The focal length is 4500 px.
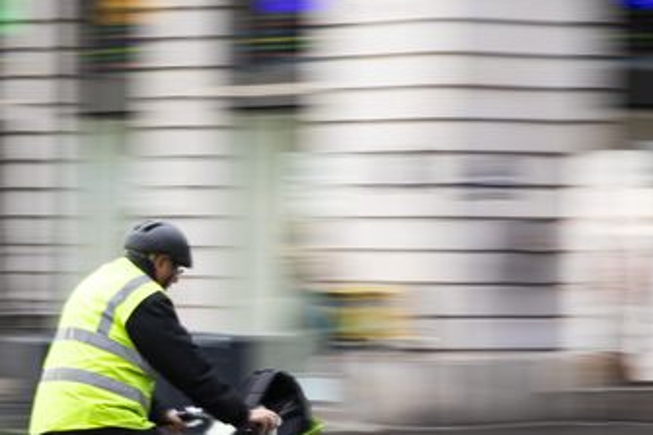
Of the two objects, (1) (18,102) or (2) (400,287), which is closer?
(2) (400,287)

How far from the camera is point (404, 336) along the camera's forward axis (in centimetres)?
3946

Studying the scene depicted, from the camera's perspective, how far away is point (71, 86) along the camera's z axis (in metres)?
47.5

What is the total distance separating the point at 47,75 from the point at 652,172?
893 centimetres

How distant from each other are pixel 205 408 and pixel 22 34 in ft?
111

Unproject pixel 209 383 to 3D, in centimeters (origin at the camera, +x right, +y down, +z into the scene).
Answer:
(-38, 54, 1477)

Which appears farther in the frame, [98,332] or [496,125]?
[496,125]

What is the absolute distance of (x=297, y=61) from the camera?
140 feet

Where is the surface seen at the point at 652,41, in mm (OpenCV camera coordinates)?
(2932, -1580, 40521)

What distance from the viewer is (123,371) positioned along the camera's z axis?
14846 mm

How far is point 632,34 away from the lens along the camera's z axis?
40.4 meters

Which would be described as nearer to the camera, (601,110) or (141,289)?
(141,289)

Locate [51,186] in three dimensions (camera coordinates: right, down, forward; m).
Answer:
(-2.93, -0.33, 47.94)

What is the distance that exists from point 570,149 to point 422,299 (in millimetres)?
1921

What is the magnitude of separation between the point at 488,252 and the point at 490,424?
5.05ft

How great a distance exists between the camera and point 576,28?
39.7 meters

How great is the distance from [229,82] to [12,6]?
5460mm

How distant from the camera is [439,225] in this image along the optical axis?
3919cm

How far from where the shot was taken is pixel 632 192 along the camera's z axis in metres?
40.7

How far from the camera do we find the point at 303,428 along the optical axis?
15.4 m

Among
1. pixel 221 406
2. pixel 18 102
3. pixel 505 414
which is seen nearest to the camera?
pixel 221 406

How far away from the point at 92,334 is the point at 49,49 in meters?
33.2

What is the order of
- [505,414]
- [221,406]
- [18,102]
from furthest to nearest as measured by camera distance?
[18,102] > [505,414] > [221,406]
